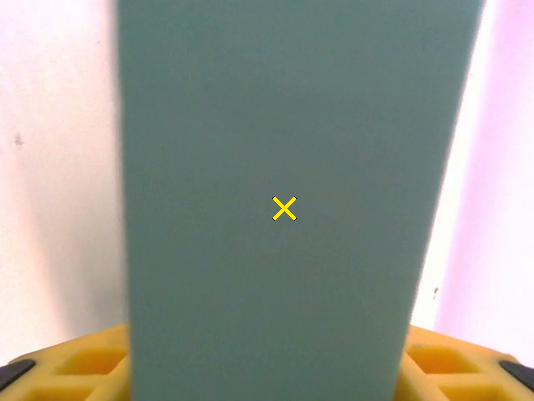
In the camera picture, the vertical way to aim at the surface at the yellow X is up.
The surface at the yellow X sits 2 inches from the camera.
